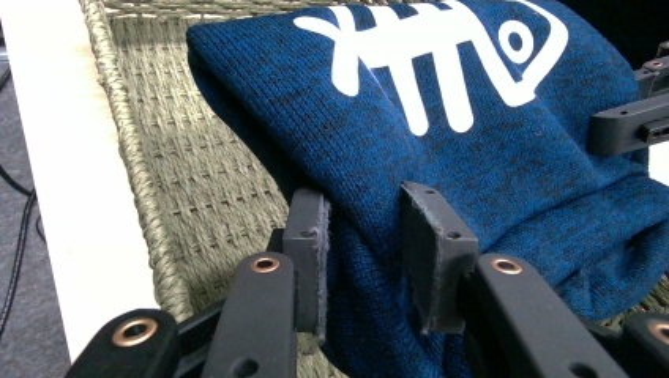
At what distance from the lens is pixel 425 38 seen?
13.4 cm

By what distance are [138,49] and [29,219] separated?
35.82 inches

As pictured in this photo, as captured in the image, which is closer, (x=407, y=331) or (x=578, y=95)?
(x=407, y=331)

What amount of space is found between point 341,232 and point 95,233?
7.57 inches

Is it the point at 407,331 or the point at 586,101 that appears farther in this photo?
the point at 586,101

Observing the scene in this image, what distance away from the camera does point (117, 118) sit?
0.12 meters

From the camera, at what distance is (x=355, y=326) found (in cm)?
9.9

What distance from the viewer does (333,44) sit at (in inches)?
3.96

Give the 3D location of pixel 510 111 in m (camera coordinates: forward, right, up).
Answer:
(0.159, 0.082, 0.037)

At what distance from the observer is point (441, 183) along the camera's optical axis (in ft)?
0.43

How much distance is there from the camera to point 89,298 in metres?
0.20

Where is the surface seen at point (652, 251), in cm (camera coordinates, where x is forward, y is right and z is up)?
(18.5, 17.3, -3.4)

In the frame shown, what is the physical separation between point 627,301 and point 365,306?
16.8 cm

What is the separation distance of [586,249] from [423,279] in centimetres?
12.6

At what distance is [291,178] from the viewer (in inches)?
4.32

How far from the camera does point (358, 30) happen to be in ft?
0.39

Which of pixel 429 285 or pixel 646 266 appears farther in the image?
pixel 646 266

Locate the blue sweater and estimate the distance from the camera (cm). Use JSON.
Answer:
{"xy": [475, 150], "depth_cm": 14.7}
